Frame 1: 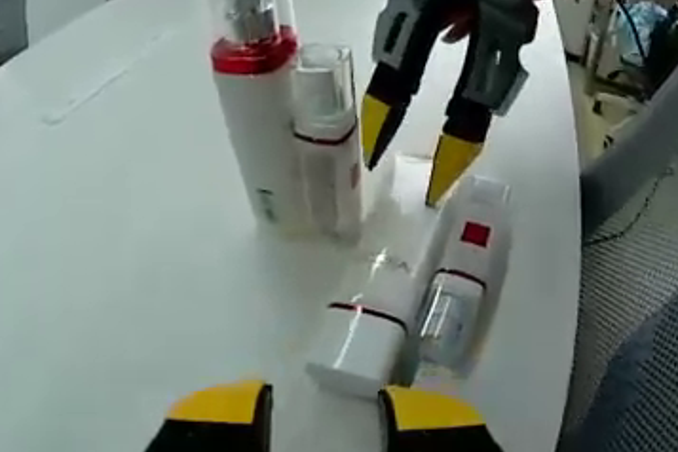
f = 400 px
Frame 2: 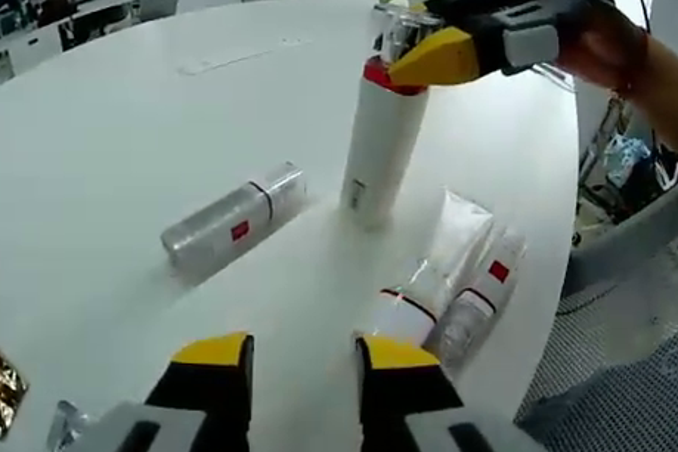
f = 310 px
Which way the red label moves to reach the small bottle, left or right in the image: left.
